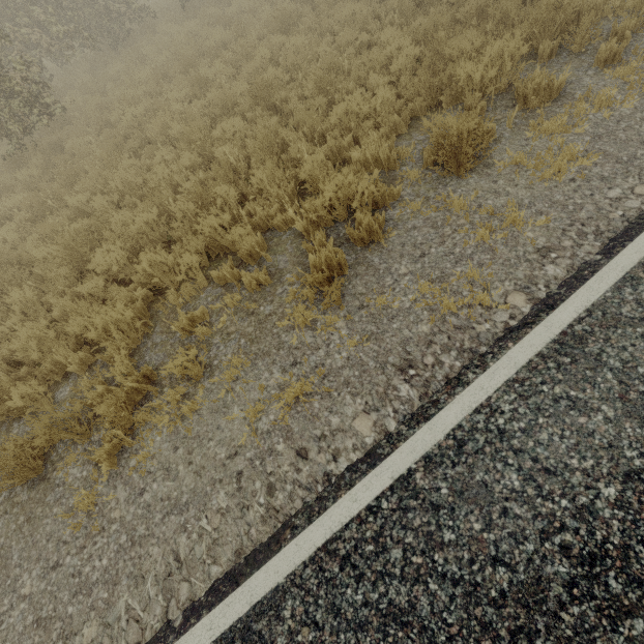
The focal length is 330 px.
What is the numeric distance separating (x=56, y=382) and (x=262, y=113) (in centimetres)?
634

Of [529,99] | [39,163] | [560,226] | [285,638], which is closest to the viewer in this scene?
[285,638]

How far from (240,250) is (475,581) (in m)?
4.18

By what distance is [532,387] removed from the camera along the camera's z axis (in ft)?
8.92

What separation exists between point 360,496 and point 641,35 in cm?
775

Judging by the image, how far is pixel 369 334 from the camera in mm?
3611

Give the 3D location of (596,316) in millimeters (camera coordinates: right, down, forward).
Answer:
(2407, -50, 2881)

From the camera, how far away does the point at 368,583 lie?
7.66 ft

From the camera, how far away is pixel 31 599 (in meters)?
3.12

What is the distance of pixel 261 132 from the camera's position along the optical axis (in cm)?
574

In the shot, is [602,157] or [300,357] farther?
[602,157]

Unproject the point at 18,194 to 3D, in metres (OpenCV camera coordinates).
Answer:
(-7.42, -3.13, 8.16)

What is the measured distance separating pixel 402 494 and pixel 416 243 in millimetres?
2827

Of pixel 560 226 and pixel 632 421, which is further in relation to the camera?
pixel 560 226

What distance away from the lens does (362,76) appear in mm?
6497

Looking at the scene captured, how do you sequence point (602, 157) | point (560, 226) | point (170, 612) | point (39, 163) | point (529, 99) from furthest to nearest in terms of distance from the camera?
1. point (39, 163)
2. point (529, 99)
3. point (602, 157)
4. point (560, 226)
5. point (170, 612)

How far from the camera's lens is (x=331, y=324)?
3.82 meters

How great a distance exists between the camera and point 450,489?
250cm

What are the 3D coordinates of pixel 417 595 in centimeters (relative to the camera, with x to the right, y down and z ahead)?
(64, 184, 221)

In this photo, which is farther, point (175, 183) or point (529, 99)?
point (175, 183)

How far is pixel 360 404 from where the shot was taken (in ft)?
10.6

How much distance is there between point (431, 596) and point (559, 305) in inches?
103

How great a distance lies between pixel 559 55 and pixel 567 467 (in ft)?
21.4
